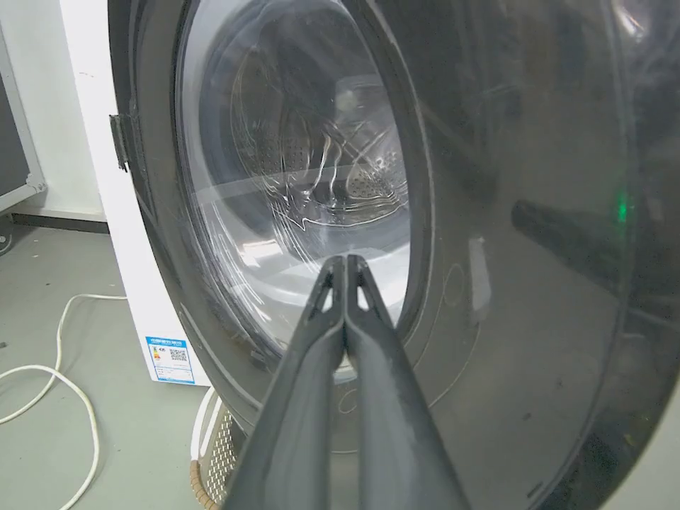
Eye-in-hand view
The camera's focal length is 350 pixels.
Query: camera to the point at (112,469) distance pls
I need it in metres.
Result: 0.53 metres.
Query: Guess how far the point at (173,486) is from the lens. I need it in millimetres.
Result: 521 millimetres.
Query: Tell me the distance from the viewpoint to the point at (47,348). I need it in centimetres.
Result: 73 centimetres.
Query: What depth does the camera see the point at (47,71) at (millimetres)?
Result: 907 millimetres.
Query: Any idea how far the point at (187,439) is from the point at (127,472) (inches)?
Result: 4 inches.
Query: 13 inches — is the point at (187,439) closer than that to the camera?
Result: No.
